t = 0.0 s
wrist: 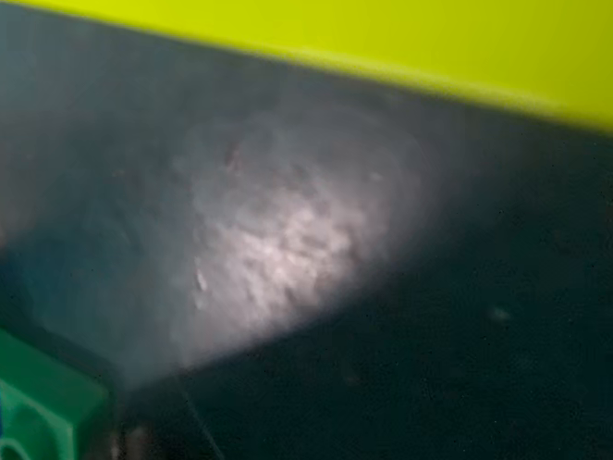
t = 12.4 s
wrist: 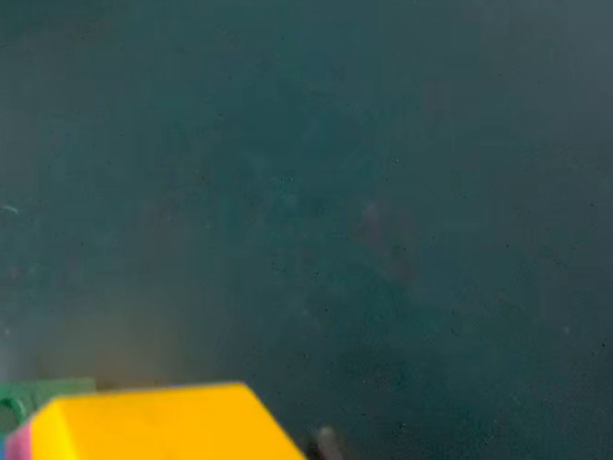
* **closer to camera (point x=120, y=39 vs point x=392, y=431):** point x=392, y=431
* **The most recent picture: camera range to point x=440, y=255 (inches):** 8.0
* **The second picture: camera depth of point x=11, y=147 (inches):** 7.4
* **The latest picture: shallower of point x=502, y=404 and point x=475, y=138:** point x=502, y=404
